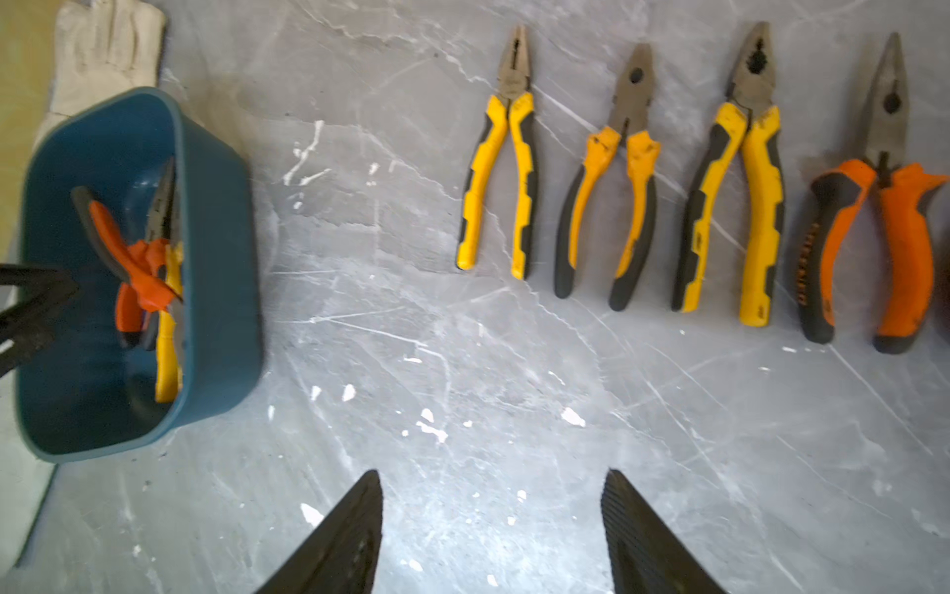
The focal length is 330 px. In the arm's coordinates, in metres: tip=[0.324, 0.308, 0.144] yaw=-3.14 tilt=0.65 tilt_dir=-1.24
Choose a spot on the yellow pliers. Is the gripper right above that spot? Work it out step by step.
Yellow pliers: at (747, 124)
Where the gripper would land: (533, 411)
Error right in the image ≈ 0.133 m
Error up in the image ≈ 0.167 m
Image right, in the arm's axes = (cos(yaw), sin(yaw)) = (cos(-3.14), sin(-3.14)) = (-1.000, -0.002)
Image up, in the arm's axes = (-sin(yaw), cos(yaw)) = (0.002, -1.000)
Move = error right * image right + error up * image up = 0.133 * (-1.000, -0.002) + 0.167 * (0.002, -1.000) = (-0.133, -0.167) m
New position = tip + move = (0.324, 0.308) + (-0.133, -0.167) = (0.191, 0.141) m
Distance to move = sqrt((-0.133)^2 + (-0.167)^2) = 0.213 m
Lined up (within 0.02 m)? 0.213 >= 0.02, so no
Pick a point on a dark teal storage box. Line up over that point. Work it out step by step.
Dark teal storage box: at (87, 409)
Where the gripper would land: (533, 411)
Error right in the image ≈ -0.345 m
Error up in the image ≈ -0.008 m
Image right, in the arm's axes = (cos(yaw), sin(yaw)) = (cos(-3.14), sin(-3.14)) = (-1.000, -0.002)
Image up, in the arm's axes = (-sin(yaw), cos(yaw)) = (0.002, -1.000)
Move = error right * image right + error up * image up = -0.345 * (-1.000, -0.002) + (-0.008) * (0.002, -1.000) = (0.345, 0.009) m
New position = tip + move = (0.324, 0.308) + (0.345, 0.009) = (0.669, 0.317) m
Distance to move = sqrt(0.345^2 + 0.009^2) = 0.345 m
Lined up already (within 0.02 m)? 0.345 >= 0.02, so no
